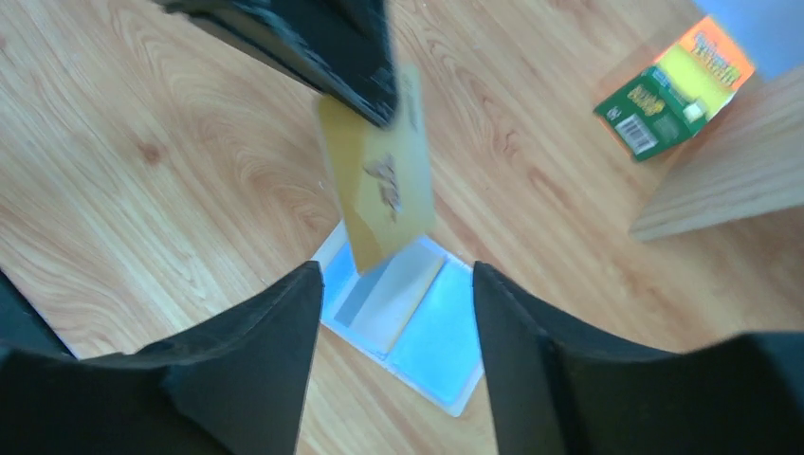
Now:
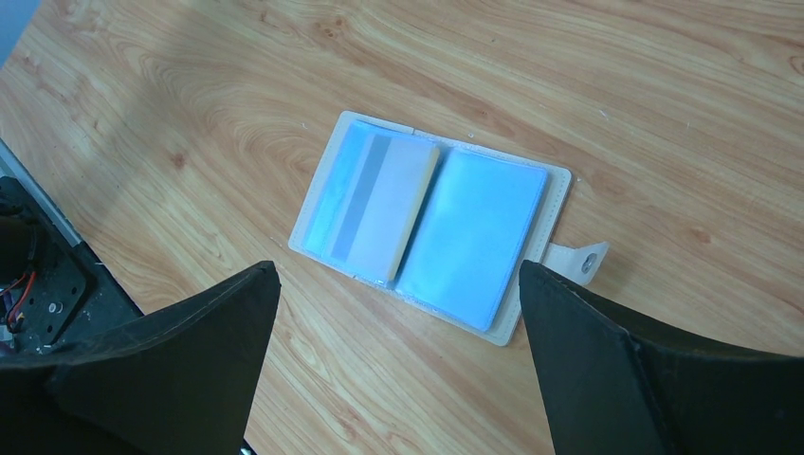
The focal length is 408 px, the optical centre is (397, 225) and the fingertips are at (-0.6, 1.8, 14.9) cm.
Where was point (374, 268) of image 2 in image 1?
[374, 341]
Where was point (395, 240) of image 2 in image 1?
[396, 322]
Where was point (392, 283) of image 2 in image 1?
[383, 356]
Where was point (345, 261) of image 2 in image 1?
[346, 328]
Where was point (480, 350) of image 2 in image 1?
[436, 417]
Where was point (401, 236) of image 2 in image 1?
[401, 320]
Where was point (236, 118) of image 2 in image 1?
[243, 141]
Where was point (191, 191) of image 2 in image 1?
[162, 196]
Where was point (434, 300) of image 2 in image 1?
[414, 374]
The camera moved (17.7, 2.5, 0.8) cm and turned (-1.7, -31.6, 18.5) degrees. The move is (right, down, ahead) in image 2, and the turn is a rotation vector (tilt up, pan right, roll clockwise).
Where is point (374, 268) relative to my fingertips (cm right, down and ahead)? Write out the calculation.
In image 1: (374, 341)
Lens distortion: small
With the camera's turn undone = (374, 341) rotated by (1.7, 31.6, -18.5) degrees = (658, 306)
Parallax in x = 658 − 374 = 284 px
Pixels from centre = 658 − 397 = 261 px
Depth = (focal length × move right − pixels from centre × move ahead) / parallax = (408 × 17.7 − 261 × 0.8) / 284 = (7221.6 − 208.8) / 284 = 7012.8 / 284 = 24.7 cm
Right of the camera = (x − centre x) × depth / focal length = (374 − 397) × 24.7 / 408 = -1.4 cm
Down from the camera = (y − centre y) × depth / focal length = (268 − 225) × 24.7 / 408 = 2.6 cm
Offset = (right, down, depth) − fingertips = (-1.4, 2.6, 24.7) − (-0.6, 1.8, 14.9) = (-0.8, 0.8, 9.8) cm
Would the fingertips close on that exact spot? no
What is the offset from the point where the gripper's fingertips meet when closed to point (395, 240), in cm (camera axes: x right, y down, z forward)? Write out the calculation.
In image 1: (396, 322)
Lens distortion: small
With the camera's turn undone = (396, 322) rotated by (1.7, 31.6, -18.5) degrees = (679, 280)
Parallax in x = 679 − 395 = 284 px
Pixels from centre = 679 − 397 = 282 px
Depth = (focal length × move right − pixels from centre × move ahead) / parallax = (408 × 17.7 − 282 × 0.8) / 284 = (7221.6 − 225.6) / 284 = 6996 / 284 = 24.6 cm
Right of the camera = (x − centre x) × depth / focal length = (395 − 397) × 24.6 / 408 = -0.1 cm
Down from the camera = (y − centre y) × depth / focal length = (240 − 225) × 24.6 / 408 = 0.9 cm
Offset = (right, down, depth) − fingertips = (-0.1, 0.9, 24.6) − (-0.6, 1.8, 14.9) = (0.5, -0.9, 9.7) cm
Would the fingertips close on that exact spot? no
